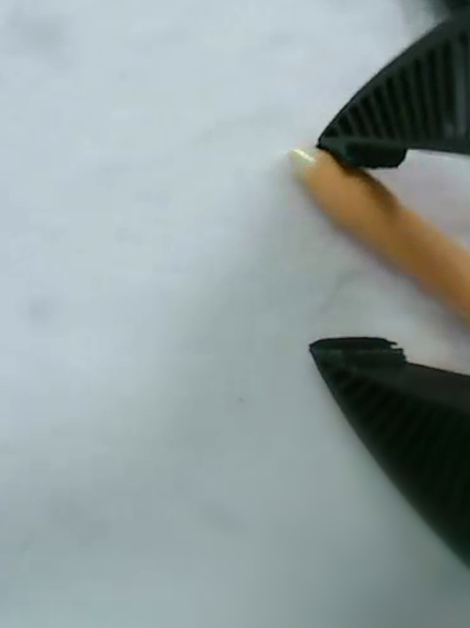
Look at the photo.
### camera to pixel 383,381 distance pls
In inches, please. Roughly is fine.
4 inches

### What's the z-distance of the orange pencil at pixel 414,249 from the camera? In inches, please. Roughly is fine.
6 inches

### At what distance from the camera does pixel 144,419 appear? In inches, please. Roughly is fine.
6 inches

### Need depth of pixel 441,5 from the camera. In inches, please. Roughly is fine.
5 inches

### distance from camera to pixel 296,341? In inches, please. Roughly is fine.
6 inches

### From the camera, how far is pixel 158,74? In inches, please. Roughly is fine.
5 inches

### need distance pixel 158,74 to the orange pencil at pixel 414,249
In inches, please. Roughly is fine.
3 inches

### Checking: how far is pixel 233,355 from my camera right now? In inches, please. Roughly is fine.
6 inches

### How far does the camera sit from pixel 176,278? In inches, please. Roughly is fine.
6 inches

